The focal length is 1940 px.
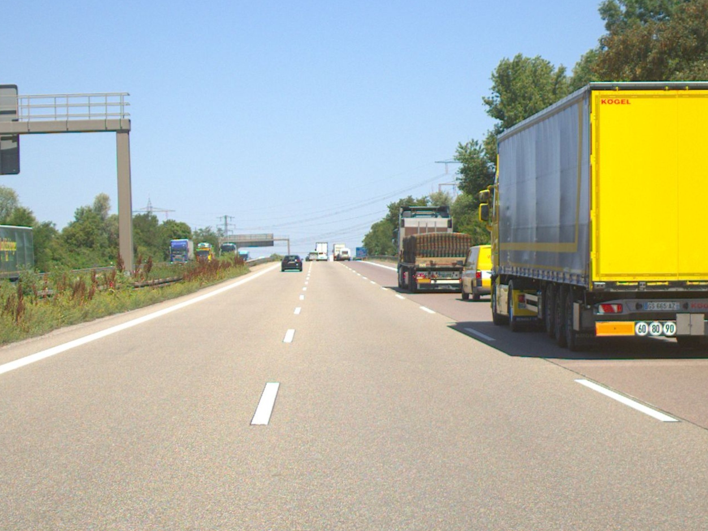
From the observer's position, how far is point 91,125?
75.5m

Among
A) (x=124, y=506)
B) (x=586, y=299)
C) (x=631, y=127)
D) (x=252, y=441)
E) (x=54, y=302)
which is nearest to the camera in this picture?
(x=124, y=506)

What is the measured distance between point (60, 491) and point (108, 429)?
4.74 m

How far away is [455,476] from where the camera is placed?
13.7 meters

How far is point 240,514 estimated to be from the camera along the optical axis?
11569 millimetres

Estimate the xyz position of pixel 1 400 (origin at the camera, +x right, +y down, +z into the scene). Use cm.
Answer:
(-380, 145, 2092)

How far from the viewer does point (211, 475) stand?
13782 mm

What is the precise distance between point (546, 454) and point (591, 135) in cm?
1569

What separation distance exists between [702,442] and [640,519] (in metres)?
5.01

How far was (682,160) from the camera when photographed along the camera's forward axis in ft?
89.1

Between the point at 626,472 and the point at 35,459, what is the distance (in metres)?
4.51

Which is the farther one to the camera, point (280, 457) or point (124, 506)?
point (280, 457)

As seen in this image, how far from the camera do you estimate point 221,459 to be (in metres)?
14.9

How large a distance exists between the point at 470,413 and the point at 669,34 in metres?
52.5

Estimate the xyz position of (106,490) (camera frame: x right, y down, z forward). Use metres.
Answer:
(-1.64, 1.48, 12.81)

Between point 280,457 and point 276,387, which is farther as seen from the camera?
point 276,387

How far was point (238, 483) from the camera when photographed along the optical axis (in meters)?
13.3

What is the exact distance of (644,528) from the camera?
10.9 meters

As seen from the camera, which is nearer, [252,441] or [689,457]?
[689,457]

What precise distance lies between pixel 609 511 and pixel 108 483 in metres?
3.62

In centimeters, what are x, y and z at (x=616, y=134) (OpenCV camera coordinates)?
(370, -184, 2727)

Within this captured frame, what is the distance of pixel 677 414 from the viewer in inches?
739

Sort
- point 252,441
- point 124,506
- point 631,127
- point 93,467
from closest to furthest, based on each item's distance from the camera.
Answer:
1. point 124,506
2. point 93,467
3. point 252,441
4. point 631,127
